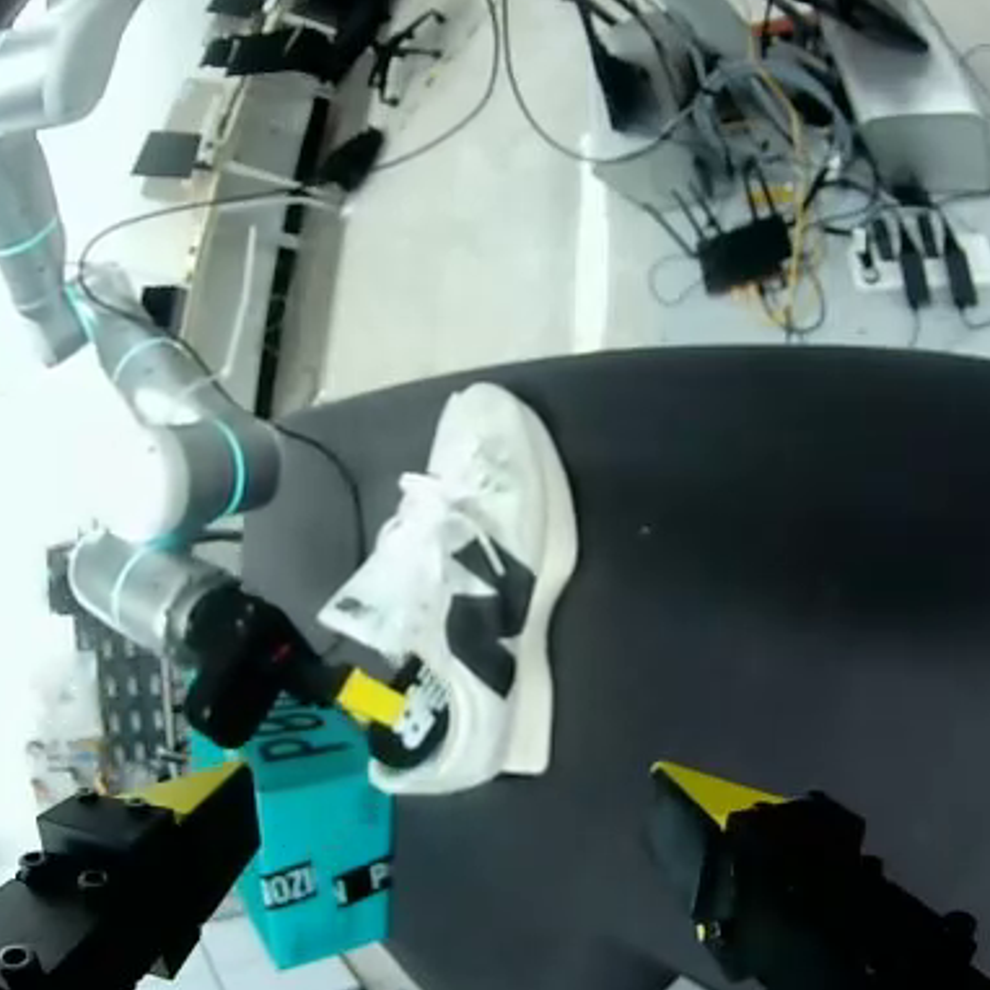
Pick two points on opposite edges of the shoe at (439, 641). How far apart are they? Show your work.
Actual span ≈ 28.2 cm
Endpoints: (419, 791), (476, 383)
Apparent span = √((476 − 419)² + (791 − 383)²) = 412 px
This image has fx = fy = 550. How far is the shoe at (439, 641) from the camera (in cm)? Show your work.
Distance from the camera = focal length × actual span ÷ apparent span = 550 × 28.2 ÷ 412 = 37.6 cm
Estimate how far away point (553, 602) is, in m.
0.368
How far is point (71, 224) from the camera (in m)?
2.155
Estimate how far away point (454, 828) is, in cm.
47.9
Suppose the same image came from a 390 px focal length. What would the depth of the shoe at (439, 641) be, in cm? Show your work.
Distance from the camera = focal length × actual span ÷ apparent span = 390 × 28.2 ÷ 412 = 26.7 cm
